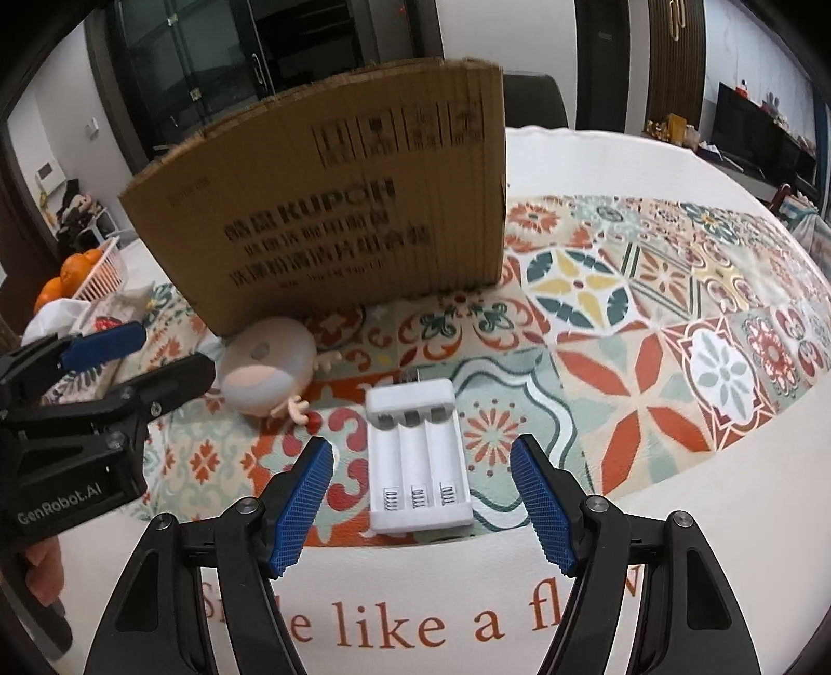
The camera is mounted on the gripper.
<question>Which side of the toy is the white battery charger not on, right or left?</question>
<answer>left</answer>
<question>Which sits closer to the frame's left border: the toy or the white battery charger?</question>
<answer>the toy</answer>
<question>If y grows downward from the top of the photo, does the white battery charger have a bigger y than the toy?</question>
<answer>yes</answer>
